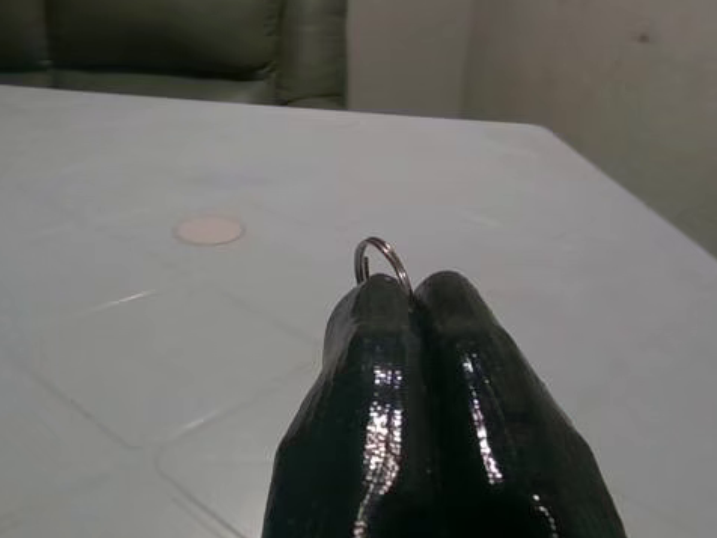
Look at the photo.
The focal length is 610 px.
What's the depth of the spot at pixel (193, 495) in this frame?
about 21.7 cm
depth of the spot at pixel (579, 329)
about 33.9 cm
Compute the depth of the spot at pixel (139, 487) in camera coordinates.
about 21.8 cm
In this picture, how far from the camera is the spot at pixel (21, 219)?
about 40.5 cm
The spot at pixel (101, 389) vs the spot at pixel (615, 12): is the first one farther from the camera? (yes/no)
no
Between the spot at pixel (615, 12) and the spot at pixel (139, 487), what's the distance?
about 90.3 cm
